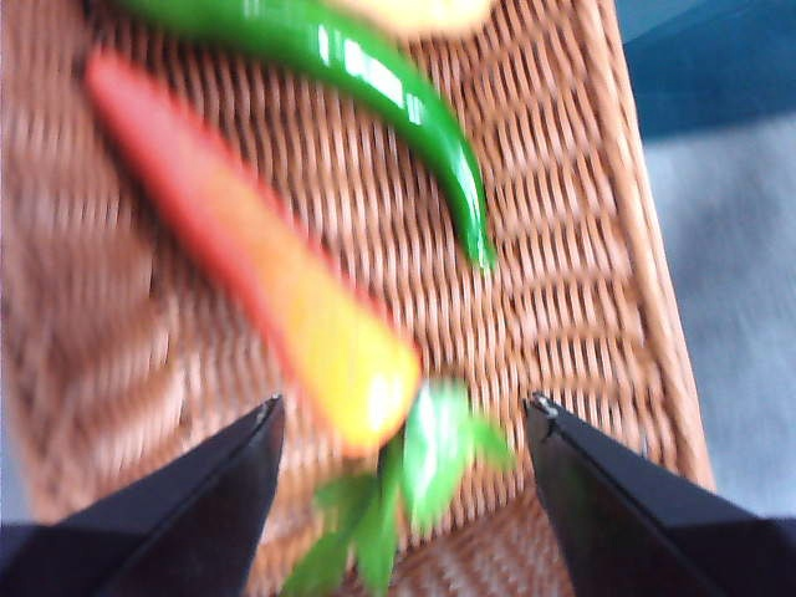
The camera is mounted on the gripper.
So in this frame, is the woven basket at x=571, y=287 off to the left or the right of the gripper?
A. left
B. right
B
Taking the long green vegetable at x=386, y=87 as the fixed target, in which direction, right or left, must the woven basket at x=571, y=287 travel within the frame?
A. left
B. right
A
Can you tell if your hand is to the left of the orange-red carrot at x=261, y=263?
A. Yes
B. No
B
